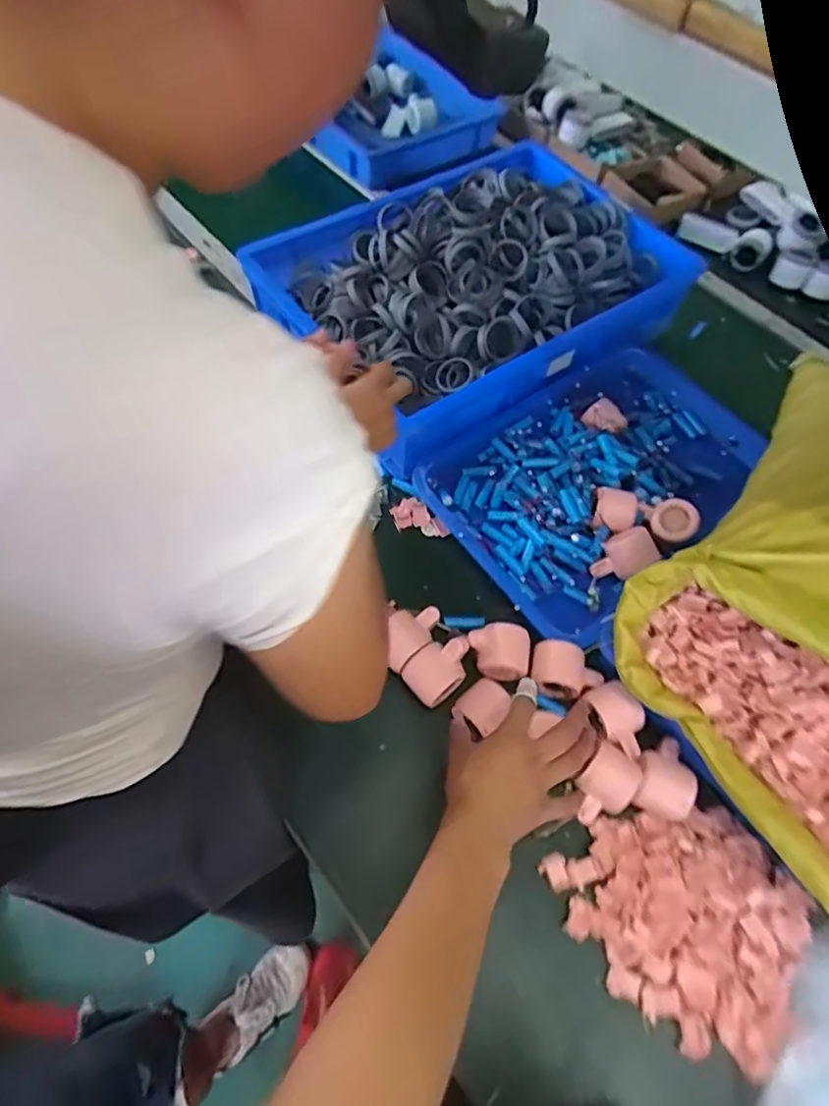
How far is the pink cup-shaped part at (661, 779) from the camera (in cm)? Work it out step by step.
Edges: (669, 738), (669, 820)
Real size ~ 8.7 cm
Size in the image = 820 - 738 = 82 px
Focal length ~ 590 px
Depth = focal length * real size / size in the image = 590 * 8.7 / 82 = 62.6 cm
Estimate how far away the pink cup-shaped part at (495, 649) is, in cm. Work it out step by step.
Edges: (468, 643), (531, 643)
Real size ~ 7.2 cm
Size in the image = 531 - 468 = 63 px
Depth = focal length * real size / size in the image = 590 * 7.2 / 63 = 67.4 cm
